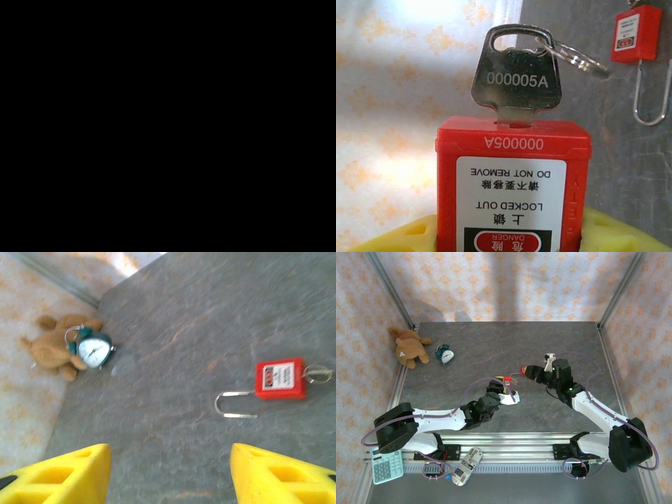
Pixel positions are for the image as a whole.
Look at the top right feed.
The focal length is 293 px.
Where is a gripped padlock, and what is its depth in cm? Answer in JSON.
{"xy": [513, 143], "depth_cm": 7.1}
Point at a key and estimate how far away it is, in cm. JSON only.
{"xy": [516, 78], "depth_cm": 7.8}
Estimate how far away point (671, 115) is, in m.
0.234
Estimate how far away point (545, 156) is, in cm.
7.1
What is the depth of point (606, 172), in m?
0.300
